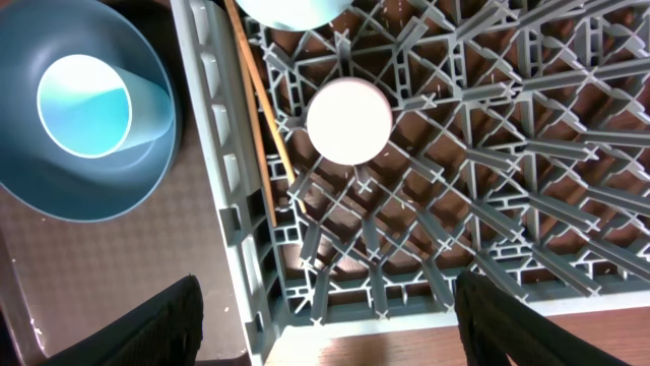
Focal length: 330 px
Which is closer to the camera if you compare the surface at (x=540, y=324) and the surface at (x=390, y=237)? That's the surface at (x=540, y=324).
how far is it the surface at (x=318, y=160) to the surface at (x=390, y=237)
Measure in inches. I get 4.0in.
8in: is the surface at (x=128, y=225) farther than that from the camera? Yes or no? yes
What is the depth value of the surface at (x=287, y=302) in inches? That's 13.7in.
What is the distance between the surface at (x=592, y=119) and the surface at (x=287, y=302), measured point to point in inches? About 13.4in.
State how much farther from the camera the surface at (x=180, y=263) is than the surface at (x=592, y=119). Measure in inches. 2.8in farther.
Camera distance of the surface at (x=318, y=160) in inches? The camera is 12.6in from the surface at (x=318, y=160).
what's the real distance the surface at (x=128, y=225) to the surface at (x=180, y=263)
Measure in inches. It's about 2.8in.
